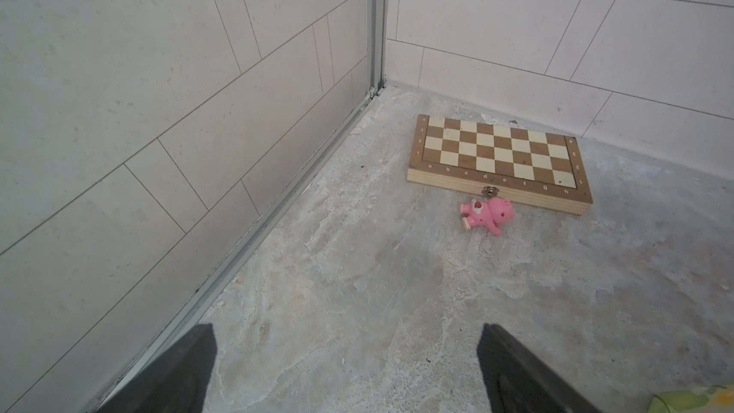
The sideways correction needed to align the end effector with the pink pig is 19.3 centimetres to the right.
For the fingertips to be even with the board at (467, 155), the arm must advance 33.6 centimetres.
The board is positioned to the gripper's right.
